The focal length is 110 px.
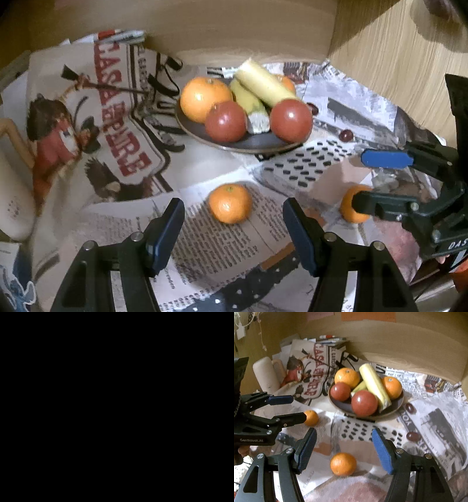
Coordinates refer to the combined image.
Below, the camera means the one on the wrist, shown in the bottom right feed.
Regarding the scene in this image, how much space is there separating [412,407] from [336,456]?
0.200m

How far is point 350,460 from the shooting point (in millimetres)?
127

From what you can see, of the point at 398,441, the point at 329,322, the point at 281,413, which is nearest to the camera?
the point at 398,441

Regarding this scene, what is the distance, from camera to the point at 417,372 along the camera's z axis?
1.082 feet

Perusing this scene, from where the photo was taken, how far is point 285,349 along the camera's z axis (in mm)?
344

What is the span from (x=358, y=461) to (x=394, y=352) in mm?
368

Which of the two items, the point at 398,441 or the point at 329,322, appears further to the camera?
the point at 329,322

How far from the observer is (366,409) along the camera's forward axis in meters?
0.181

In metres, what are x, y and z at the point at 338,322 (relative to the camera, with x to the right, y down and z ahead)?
(-0.044, -0.340, 0.319)

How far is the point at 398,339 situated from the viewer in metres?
0.286

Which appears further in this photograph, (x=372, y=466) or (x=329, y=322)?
(x=329, y=322)

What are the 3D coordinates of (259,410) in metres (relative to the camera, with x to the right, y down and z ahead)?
(-0.265, 0.011, 0.221)

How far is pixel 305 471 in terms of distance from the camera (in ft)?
0.433

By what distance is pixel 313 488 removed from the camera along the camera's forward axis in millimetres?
113

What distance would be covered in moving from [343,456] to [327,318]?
485 millimetres

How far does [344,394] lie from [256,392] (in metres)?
0.383

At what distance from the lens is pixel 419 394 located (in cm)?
28.3

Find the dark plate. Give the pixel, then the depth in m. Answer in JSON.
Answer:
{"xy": [397, 403], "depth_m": 0.225}

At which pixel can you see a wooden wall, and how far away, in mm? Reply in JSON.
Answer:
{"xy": [406, 342], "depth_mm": 279}
